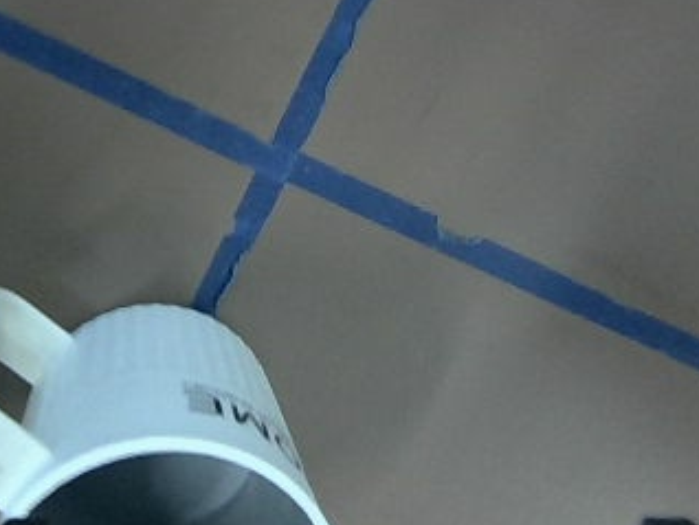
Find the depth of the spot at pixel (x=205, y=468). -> 32.1 centimetres
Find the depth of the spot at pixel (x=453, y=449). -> 34.7 centimetres
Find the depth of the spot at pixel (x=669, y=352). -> 35.3 centimetres
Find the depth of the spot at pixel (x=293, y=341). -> 32.3 centimetres
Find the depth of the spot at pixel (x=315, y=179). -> 30.8 centimetres
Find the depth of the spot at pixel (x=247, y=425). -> 24.1 centimetres
